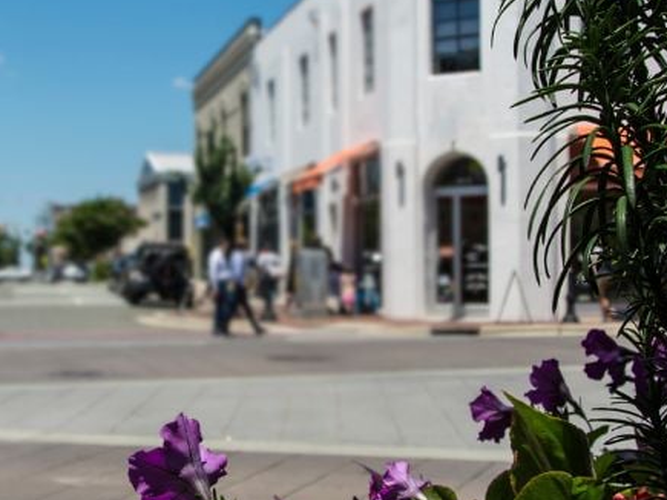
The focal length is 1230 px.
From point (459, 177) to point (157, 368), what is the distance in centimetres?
1179

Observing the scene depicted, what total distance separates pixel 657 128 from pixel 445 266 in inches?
976

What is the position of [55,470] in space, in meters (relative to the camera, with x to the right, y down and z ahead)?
(-1.74, 1.38, 7.62)

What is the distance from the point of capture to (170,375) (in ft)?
45.9

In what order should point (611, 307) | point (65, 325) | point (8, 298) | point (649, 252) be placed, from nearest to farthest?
point (649, 252)
point (611, 307)
point (65, 325)
point (8, 298)

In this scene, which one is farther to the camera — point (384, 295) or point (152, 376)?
point (384, 295)

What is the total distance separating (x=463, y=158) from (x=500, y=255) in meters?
3.18

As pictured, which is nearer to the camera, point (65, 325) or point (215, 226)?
point (65, 325)

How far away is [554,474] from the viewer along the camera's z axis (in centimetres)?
165

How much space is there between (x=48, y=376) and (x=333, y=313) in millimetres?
15387

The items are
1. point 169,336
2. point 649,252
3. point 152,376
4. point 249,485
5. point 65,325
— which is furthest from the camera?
point 65,325

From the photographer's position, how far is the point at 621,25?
5.39ft

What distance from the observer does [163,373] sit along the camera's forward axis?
46.8ft

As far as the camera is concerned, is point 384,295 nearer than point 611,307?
No

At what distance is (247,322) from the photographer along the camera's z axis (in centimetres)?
2699

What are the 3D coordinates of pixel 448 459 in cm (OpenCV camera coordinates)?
(67, 123, 730)

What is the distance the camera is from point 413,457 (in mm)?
7262

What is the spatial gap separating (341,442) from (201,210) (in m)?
31.3

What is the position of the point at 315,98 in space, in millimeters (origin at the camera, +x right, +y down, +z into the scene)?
(-533, -4277, 34625)

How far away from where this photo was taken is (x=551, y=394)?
87.8 inches

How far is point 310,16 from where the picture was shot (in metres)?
34.3

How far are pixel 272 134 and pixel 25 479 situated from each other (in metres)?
34.4

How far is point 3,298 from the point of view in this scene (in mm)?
47490
